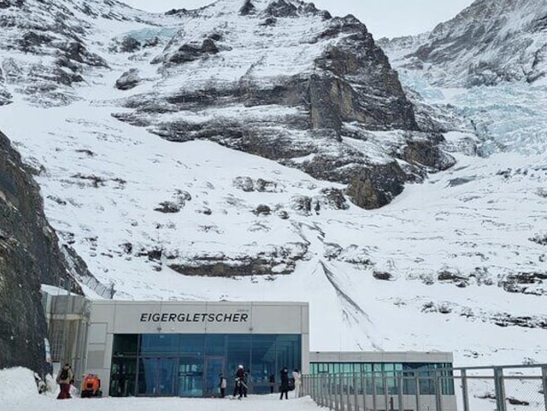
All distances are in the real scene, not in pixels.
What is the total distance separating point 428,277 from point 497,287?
652cm

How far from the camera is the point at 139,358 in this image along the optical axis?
3362cm

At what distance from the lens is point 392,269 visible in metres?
62.3

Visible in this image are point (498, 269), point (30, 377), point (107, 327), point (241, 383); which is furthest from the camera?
point (498, 269)

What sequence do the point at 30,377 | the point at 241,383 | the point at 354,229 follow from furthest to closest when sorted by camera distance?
the point at 354,229
the point at 241,383
the point at 30,377

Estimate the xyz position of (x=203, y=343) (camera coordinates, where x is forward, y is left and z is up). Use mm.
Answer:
(33844, 3782, -7502)

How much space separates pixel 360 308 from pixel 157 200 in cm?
3189

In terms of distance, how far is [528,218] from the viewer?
7381 centimetres

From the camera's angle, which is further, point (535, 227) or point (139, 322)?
point (535, 227)

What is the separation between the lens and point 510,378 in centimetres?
671

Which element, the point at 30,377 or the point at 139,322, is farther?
the point at 139,322

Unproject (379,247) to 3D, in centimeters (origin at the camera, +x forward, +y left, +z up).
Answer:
(6785, -1159, -461)

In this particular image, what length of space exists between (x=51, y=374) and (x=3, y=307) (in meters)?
6.15

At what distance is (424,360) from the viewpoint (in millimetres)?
36239

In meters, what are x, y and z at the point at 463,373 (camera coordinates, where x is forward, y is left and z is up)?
(8.27, -2.55, -2.25)

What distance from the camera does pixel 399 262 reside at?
2521 inches

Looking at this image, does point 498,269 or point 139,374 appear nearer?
point 139,374

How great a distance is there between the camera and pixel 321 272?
61.0m

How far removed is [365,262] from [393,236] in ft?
30.9

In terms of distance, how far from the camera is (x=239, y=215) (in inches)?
2957

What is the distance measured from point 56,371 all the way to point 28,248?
6.38 meters

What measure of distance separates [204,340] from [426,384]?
25087mm

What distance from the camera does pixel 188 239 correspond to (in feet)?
227
